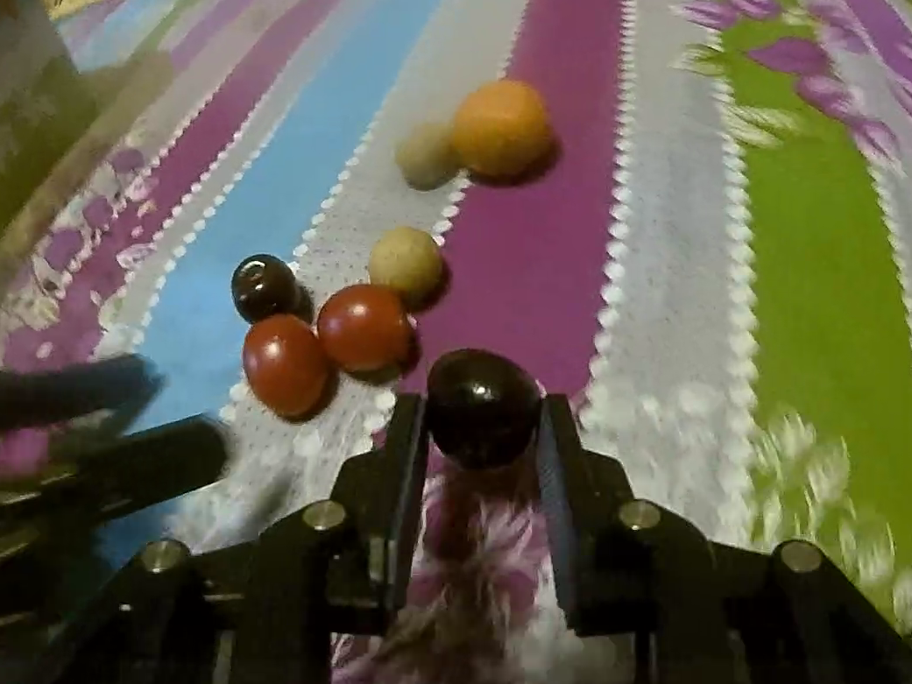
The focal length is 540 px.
| the orange round fruit seen at (505,133) grasp width | 0.039 metres |
| camera depth of the orange round fruit seen at (505,133) | 0.201 metres |
